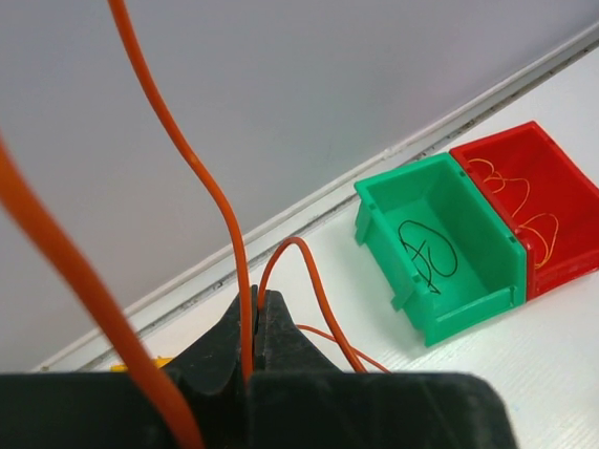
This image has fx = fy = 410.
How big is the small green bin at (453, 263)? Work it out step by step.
True size ≈ 18.2 cm
Edges: (397, 168), (482, 320)
Size in pixels = √((482 - 397)² + (320 - 168)²) = 174 px
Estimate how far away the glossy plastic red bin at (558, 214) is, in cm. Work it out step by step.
True size ≈ 18.0 cm
Edges: (507, 131), (581, 274)
Size in pixels = √((581 - 507)² + (274 - 131)²) = 161 px
Depth = focal length × true size / size in pixels = 410 × 18.0 / 161 = 45.8 cm
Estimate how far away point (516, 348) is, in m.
0.438
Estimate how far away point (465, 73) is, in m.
0.543
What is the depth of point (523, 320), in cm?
45.2
